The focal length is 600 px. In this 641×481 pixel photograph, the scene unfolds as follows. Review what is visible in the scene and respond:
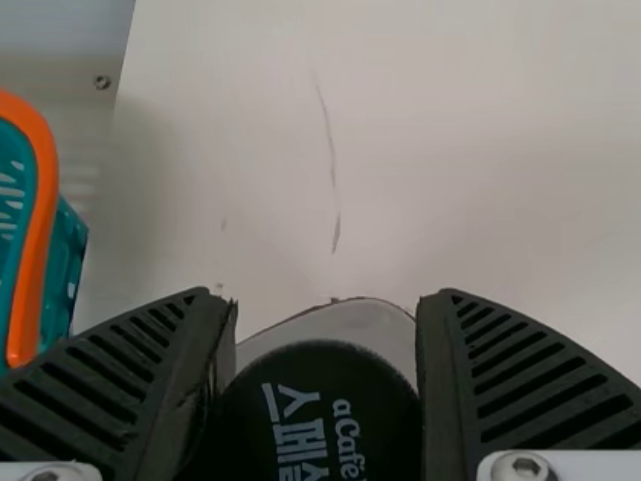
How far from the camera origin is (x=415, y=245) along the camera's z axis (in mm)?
300

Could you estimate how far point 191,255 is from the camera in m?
0.30

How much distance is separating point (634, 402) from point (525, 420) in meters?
0.02

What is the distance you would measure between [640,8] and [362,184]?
0.20 metres

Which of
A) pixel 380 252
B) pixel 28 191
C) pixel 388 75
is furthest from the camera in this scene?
pixel 388 75

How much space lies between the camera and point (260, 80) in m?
0.33

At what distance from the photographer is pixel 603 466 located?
0.218 feet

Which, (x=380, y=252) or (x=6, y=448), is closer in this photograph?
(x=6, y=448)

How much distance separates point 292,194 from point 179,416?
8.99 inches

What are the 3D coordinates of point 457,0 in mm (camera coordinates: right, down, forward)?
(79, -138, 340)

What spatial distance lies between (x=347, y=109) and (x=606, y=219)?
0.488 ft

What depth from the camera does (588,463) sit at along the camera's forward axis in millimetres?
67

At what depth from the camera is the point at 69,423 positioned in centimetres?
8.4

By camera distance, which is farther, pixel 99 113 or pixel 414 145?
pixel 99 113

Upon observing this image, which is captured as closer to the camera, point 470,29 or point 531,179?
point 531,179

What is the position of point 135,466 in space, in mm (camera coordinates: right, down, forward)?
(-24, 29, 77)

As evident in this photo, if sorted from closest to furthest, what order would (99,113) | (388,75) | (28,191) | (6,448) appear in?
(6,448), (28,191), (388,75), (99,113)

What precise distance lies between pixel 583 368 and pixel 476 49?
0.905ft

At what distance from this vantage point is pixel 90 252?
307 millimetres

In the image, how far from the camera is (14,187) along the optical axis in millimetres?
353

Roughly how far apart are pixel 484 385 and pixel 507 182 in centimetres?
23.5

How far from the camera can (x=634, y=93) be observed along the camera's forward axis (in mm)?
318

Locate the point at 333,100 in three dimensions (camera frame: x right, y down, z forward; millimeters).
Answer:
(8, -76, 326)
